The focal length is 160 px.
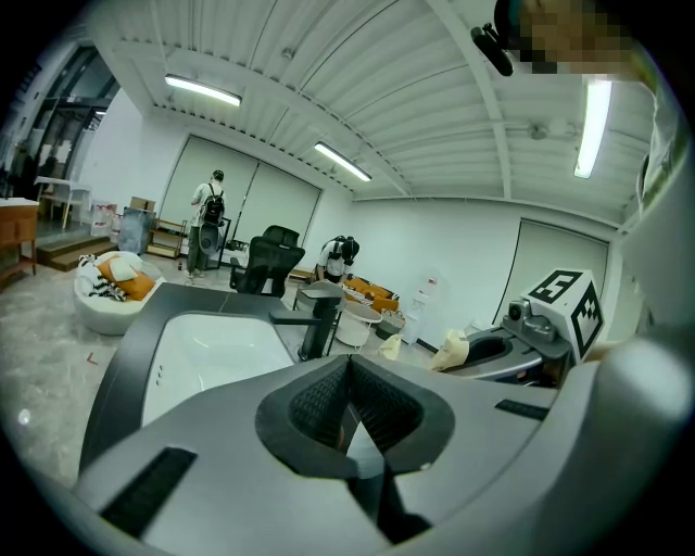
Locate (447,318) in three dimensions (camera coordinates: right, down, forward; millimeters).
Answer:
(1812, 740, 2674)

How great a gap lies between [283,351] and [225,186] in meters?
4.308

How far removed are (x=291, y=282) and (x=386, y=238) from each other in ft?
8.299

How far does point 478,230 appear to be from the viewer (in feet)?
8.077

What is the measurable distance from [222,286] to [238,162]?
9.594 feet

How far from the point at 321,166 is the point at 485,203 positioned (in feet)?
12.511

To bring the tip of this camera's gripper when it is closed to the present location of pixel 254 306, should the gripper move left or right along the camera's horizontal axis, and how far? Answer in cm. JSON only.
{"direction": "left", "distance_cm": 36.2}

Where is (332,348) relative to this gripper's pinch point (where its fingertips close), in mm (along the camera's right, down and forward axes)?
(-191, 784, 1758)

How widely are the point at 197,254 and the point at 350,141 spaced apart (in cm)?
316.8

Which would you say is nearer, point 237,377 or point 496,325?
point 237,377

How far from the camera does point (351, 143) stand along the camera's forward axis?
2252 millimetres

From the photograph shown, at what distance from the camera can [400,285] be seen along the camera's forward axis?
3485 millimetres

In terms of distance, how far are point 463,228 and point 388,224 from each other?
1.786 m

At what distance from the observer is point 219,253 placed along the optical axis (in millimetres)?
2931

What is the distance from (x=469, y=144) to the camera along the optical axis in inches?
61.76

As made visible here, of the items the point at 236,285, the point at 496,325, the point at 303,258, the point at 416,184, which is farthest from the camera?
the point at 303,258

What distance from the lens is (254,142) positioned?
2.849 m

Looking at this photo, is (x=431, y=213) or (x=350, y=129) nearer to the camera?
(x=350, y=129)

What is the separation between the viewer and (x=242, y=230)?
11.492 ft

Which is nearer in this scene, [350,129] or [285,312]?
[285,312]

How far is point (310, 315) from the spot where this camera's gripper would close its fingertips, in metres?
0.284

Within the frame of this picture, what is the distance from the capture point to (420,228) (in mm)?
3315

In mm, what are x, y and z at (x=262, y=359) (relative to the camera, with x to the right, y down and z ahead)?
(-236, 226, 394)

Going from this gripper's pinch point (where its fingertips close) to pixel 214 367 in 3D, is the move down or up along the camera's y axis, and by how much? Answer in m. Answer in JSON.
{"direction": "down", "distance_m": 0.173}

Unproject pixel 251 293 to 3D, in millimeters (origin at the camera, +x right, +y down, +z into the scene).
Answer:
(-950, 154, 1475)

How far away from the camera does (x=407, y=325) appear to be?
2974mm

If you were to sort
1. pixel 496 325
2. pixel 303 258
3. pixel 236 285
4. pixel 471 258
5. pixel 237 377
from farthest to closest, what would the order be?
pixel 303 258 → pixel 471 258 → pixel 496 325 → pixel 236 285 → pixel 237 377
